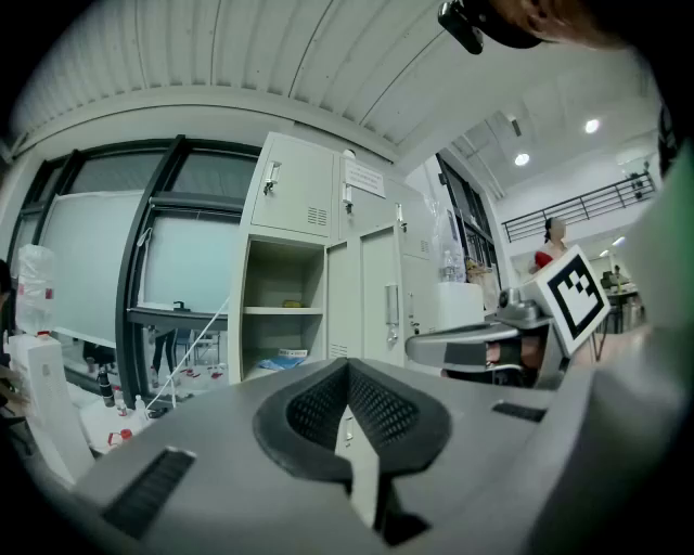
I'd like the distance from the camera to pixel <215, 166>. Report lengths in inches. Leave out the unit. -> 42.4
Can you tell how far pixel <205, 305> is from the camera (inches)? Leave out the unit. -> 35.2
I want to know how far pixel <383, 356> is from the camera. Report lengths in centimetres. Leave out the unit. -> 36.7
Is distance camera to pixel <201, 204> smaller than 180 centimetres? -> Yes
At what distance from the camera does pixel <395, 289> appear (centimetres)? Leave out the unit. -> 36.6
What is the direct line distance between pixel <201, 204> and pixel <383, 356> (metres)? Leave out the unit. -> 1.440
